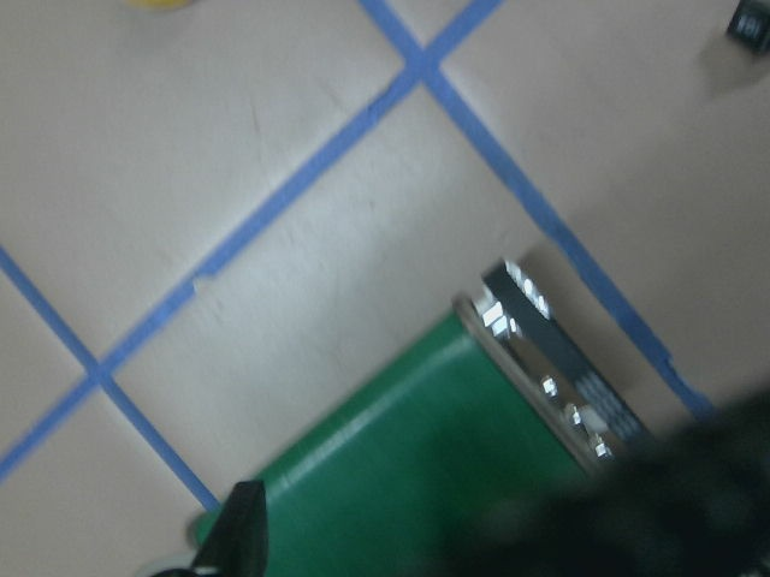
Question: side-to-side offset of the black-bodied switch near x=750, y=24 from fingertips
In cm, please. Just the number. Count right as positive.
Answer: 13.9

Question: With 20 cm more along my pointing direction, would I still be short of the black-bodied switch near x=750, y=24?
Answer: Nope

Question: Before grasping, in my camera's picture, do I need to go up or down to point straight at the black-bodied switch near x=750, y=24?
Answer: up

